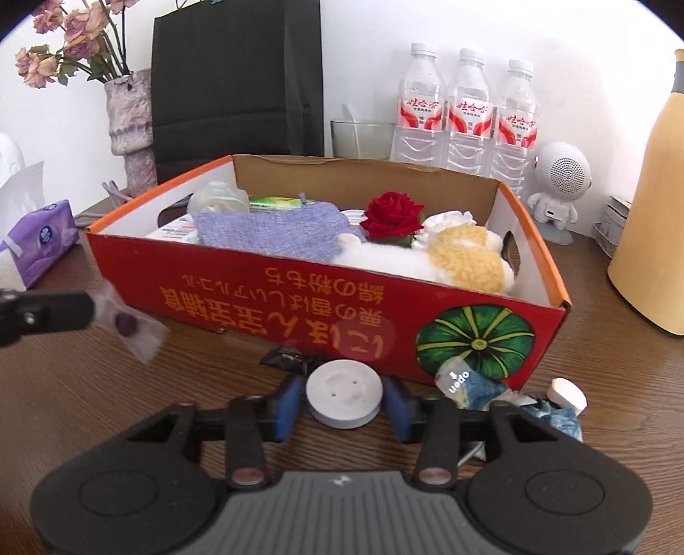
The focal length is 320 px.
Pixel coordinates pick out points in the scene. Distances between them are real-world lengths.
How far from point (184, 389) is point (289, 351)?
69 mm

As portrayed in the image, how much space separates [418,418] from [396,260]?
11.2 cm

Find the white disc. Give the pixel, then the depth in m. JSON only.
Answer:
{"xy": [344, 399], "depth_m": 0.157}

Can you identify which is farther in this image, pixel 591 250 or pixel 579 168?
pixel 591 250

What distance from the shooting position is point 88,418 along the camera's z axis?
141 millimetres

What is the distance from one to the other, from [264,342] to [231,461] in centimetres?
14.2

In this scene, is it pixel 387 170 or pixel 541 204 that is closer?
pixel 387 170

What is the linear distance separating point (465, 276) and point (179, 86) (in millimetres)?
456

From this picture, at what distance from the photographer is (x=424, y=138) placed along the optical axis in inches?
13.72

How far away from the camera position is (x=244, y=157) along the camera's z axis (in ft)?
1.150

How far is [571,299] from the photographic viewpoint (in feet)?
0.807

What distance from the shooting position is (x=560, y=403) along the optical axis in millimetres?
147

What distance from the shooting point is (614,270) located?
266 mm

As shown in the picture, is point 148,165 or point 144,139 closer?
point 144,139

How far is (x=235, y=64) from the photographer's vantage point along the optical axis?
0.968 ft

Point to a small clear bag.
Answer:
(133,331)

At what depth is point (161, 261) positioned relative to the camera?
0.174 meters

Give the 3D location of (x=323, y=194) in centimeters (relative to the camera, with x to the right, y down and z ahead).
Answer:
(-2.3, -13.2, 35.4)

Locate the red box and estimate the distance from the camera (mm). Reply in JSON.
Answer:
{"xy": [274, 299], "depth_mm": 164}

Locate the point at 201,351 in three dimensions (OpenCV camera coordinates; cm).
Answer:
(-9.3, 2.9, 19.1)
